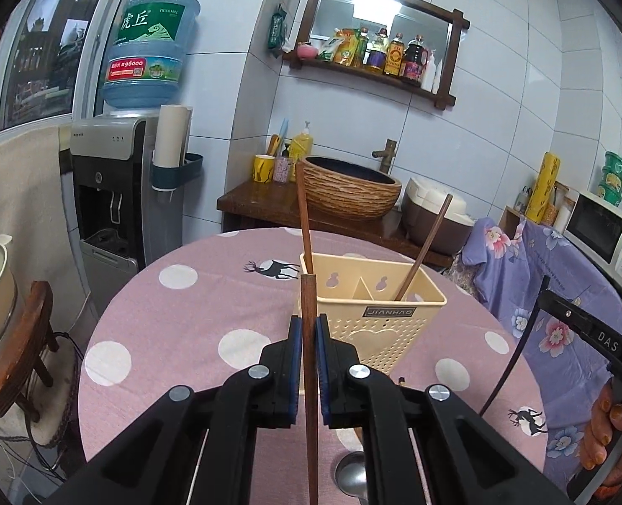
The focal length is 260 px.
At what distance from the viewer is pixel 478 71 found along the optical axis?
0.794 m

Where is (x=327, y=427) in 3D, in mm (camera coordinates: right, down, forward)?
(18, 194, 236)

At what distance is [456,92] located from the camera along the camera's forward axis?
0.876 m

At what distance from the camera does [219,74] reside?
0.632 m

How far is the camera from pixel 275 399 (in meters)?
0.068

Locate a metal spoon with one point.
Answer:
[350, 478]

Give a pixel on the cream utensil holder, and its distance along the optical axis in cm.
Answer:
(376, 311), 21.0 cm

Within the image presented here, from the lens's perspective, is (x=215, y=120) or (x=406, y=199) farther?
(x=406, y=199)

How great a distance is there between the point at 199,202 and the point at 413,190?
73.0 centimetres

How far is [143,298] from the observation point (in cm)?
33.4

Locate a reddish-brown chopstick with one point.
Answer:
(309,395)

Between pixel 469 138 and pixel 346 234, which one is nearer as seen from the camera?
pixel 346 234

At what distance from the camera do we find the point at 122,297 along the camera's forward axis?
1.050ft

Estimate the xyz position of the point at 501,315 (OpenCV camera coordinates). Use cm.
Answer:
(66.5, 21.7, 69.6)

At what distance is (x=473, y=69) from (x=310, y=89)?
80.6 cm

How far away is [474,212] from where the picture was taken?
1132 mm

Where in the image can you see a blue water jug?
(150,47)

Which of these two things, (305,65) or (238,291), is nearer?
(238,291)

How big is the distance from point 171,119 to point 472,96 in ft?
4.045

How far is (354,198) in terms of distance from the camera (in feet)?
2.466

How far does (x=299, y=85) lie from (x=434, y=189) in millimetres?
748
